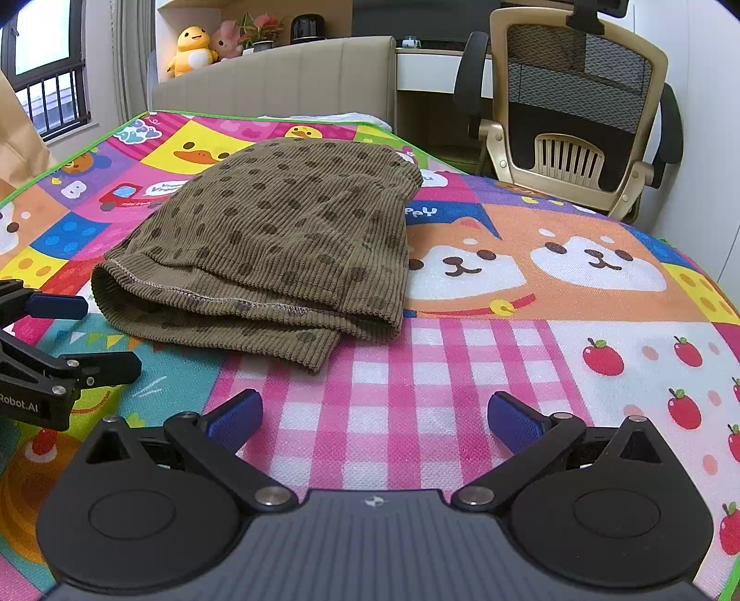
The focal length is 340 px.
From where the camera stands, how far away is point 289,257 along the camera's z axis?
0.195 m

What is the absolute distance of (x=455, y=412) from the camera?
0.501ft

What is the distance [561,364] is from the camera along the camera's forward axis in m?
0.174

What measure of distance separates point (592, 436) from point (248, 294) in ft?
0.592

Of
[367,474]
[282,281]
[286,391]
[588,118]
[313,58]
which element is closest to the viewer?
[367,474]

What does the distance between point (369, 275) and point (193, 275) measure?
109mm

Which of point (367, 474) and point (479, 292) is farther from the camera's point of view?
point (479, 292)

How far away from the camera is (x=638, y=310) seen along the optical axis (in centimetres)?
21.0

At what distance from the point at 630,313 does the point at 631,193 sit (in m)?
0.710

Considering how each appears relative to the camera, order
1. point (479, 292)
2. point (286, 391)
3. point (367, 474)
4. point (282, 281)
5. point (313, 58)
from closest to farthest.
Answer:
point (367, 474), point (286, 391), point (282, 281), point (479, 292), point (313, 58)

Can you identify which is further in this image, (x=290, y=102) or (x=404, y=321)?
(x=290, y=102)

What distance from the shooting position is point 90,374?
133mm

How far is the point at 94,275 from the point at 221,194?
0.113 m

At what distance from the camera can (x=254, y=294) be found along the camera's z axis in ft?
0.627

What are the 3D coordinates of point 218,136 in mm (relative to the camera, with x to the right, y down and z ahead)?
(-348, -401, 629)

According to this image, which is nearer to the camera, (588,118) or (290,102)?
(588,118)

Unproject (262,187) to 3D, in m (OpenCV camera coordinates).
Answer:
(-0.086, -0.099, 0.237)

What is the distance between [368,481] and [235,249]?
153 millimetres

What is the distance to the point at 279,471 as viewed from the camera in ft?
0.426

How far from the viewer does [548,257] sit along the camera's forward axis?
26.7 cm

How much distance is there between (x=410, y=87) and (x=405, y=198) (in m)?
1.107

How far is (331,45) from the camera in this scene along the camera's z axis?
96.9 centimetres

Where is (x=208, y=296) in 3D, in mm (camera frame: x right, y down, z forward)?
(-98, -14, 186)
